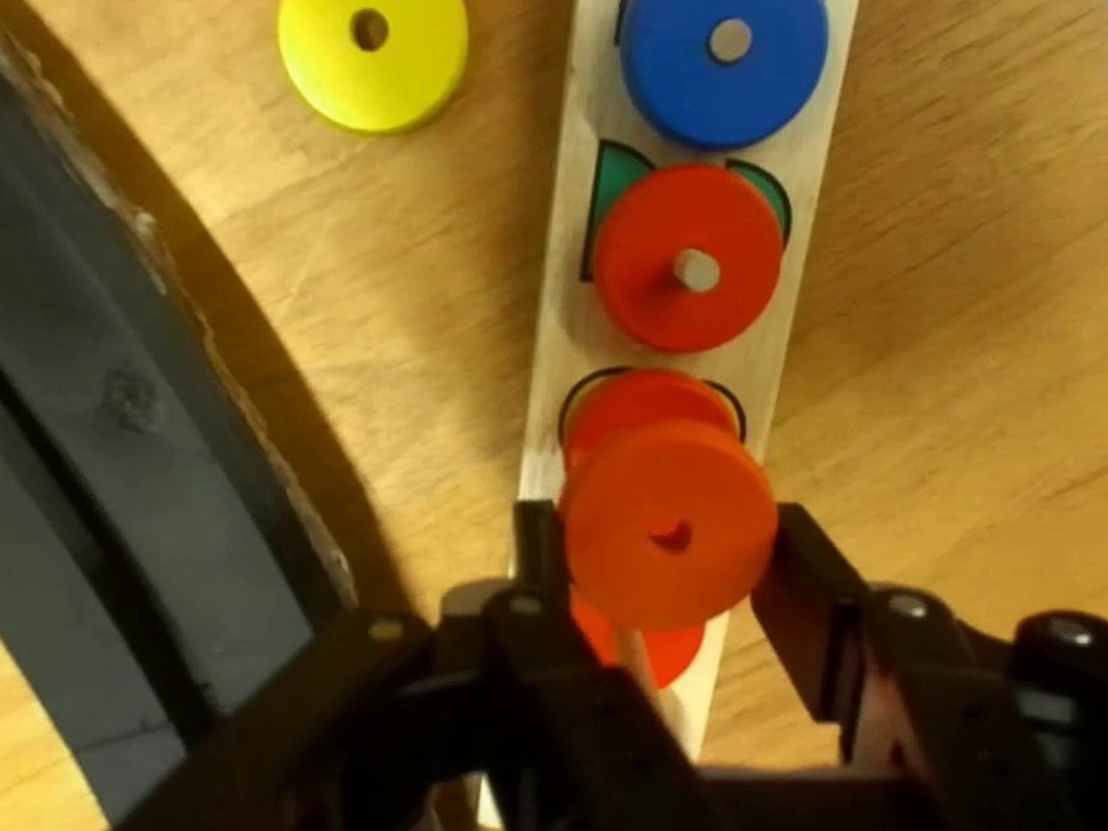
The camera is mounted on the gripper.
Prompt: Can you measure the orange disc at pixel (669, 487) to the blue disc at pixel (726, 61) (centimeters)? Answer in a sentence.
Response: The distance separating the orange disc at pixel (669, 487) and the blue disc at pixel (726, 61) is roughly 8 cm.

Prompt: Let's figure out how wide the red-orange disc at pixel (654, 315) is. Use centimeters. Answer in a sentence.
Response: To grasp the red-orange disc at pixel (654, 315), the gripper must open about 4 cm.

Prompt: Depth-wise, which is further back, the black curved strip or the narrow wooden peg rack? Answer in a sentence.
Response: In this photo, of the black curved strip and the narrow wooden peg rack, the more distant one is the narrow wooden peg rack.

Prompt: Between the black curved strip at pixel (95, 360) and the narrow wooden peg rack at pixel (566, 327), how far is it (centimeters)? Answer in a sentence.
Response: The actual distance between the narrow wooden peg rack and the black curved strip is close to 9 cm.

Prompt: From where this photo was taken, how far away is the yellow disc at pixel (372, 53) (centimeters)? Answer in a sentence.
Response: The distance between the lens and the yellow disc at pixel (372, 53) is 18 cm.

